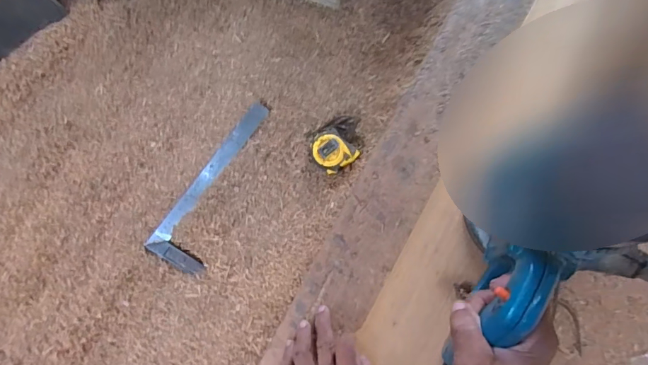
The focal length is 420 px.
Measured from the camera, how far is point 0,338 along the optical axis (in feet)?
2.222

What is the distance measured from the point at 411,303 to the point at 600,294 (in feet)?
2.634

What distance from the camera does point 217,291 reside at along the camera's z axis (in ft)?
2.322

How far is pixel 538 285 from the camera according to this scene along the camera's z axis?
0.341 meters

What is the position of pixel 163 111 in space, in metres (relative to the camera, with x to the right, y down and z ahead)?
(-0.276, -0.122, 0.720)

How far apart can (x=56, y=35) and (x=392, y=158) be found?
585 millimetres

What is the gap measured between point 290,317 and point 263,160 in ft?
0.918

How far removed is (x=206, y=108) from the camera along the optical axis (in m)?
0.715

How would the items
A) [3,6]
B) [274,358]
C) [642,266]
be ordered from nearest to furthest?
[642,266], [274,358], [3,6]

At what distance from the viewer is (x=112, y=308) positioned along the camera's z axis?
2.256 ft

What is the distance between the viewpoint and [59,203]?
67.6cm

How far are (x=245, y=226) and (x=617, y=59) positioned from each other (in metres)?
1.092

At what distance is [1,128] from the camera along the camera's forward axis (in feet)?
2.198

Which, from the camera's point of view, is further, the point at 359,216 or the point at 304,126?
the point at 304,126

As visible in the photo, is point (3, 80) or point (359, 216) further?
point (3, 80)

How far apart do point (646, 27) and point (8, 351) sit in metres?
1.561

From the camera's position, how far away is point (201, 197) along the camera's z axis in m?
0.694

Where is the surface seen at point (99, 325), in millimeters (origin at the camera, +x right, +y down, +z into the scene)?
(-366, 232, 683)

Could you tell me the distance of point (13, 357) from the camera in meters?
0.662

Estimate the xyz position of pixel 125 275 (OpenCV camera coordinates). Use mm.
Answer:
(-324, 152, 684)

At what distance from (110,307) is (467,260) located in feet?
1.858

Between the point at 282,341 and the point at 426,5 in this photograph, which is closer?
the point at 282,341

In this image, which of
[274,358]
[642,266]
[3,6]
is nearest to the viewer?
[642,266]
